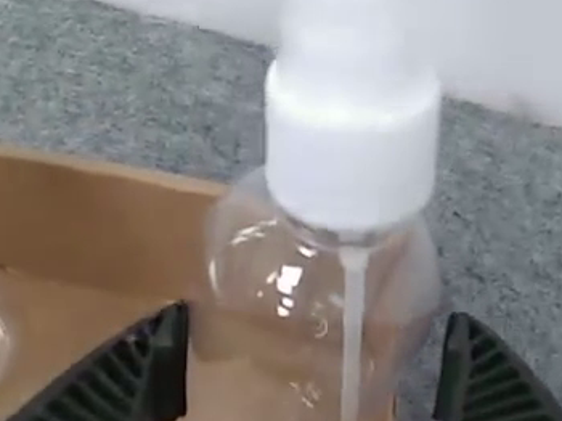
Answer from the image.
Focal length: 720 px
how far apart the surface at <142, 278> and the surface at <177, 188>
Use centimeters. About 4.6 centimetres
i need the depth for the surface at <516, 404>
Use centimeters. About 10.6 centimetres
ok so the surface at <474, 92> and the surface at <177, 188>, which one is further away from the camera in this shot The surface at <474, 92>
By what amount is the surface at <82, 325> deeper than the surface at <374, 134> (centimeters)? About 11.7 centimetres
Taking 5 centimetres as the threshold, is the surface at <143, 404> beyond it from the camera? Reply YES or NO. YES
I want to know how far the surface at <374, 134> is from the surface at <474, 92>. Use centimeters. About 20.8 centimetres
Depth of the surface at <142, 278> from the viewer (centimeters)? About 20.8 centimetres
